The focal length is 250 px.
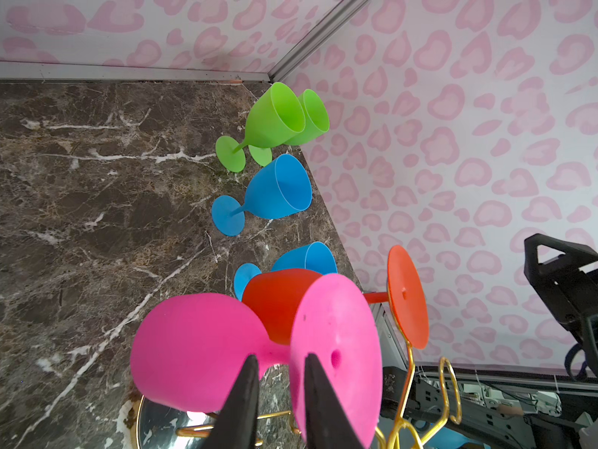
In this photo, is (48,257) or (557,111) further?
(557,111)

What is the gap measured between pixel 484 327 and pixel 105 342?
0.920 m

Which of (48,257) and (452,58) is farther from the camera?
(452,58)

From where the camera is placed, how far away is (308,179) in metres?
0.406

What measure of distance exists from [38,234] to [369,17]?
29.14 inches

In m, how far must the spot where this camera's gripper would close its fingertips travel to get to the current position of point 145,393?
0.135

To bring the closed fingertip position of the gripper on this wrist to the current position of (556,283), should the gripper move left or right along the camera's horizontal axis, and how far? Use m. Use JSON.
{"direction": "right", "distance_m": 0.318}

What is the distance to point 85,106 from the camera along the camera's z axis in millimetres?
324

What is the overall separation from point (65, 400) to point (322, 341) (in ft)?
1.022

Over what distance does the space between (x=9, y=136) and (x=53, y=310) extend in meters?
0.190

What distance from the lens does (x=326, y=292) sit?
12.6 cm

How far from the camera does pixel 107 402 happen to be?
0.271 m

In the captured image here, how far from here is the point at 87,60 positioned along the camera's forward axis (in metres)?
0.348

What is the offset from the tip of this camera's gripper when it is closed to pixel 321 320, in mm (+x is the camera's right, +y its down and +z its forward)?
(18, -9, 25)

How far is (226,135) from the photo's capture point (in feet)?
1.687

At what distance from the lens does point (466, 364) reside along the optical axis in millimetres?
839

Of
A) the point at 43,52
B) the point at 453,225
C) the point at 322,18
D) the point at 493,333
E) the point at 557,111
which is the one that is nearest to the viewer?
the point at 43,52

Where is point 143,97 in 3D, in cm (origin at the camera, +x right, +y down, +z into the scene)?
(-25.7, -19.6, 39.3)

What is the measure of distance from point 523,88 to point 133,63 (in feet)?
2.460

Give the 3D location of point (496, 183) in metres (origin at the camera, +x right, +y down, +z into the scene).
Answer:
(0.463, -0.090, 0.631)

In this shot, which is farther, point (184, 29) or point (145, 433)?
point (184, 29)

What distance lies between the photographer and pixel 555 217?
607 millimetres

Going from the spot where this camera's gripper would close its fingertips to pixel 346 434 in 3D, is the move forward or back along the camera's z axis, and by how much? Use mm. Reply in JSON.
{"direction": "back", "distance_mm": 34}

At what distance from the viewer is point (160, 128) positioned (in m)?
0.402

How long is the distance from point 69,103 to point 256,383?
42.1 centimetres

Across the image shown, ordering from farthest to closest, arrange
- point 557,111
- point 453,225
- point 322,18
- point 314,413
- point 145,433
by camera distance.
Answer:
point 453,225
point 322,18
point 557,111
point 145,433
point 314,413

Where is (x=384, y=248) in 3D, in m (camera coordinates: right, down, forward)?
(0.265, 0.071, 0.822)
